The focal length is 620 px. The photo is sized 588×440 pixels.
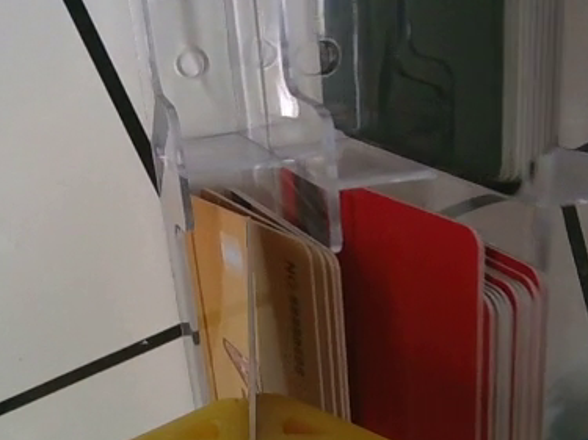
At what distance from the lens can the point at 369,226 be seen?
10.4 cm

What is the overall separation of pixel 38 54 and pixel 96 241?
0.156 ft

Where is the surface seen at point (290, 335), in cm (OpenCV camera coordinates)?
(-0.1, 2.2, 11.9)

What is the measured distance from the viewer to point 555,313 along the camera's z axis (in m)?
0.189

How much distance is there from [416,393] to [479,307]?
2.3 cm

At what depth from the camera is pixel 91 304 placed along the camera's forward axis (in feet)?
0.519

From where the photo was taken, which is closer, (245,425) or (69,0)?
(245,425)

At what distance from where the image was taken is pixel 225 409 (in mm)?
85

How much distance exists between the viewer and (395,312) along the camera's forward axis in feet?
0.341

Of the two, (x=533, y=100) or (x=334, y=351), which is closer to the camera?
(x=533, y=100)

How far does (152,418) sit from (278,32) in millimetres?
111

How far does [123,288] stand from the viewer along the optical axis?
159 mm

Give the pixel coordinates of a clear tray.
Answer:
(239, 57)

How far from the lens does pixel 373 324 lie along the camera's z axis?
10.9cm

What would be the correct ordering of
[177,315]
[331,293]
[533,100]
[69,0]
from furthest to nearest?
1. [177,315]
2. [69,0]
3. [331,293]
4. [533,100]

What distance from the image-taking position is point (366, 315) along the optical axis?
0.361 ft

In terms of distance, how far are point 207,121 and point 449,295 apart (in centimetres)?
7.6

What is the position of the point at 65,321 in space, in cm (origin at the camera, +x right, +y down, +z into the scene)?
(-6.0, 2.7, 15.8)
